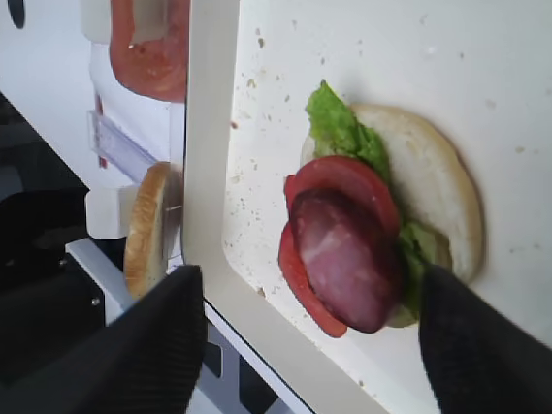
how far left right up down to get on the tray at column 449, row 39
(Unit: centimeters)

Depth aside, aligning with the tray needs a move of 4.9 centimeters right and 5.6 centimeters up.

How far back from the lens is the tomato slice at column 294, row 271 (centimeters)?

The scene depth at the tomato slice at column 294, row 271 is 22.0 centimeters.

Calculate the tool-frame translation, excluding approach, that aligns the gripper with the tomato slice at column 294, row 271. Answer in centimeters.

The sideways and vertical offset from the gripper's axis to the tomato slice at column 294, row 271 is 0.8 centimeters left and 4.9 centimeters down.

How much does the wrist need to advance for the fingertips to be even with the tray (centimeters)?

In the gripper's forward direction, the gap from the tips to the tray measures 7.4 centimeters.

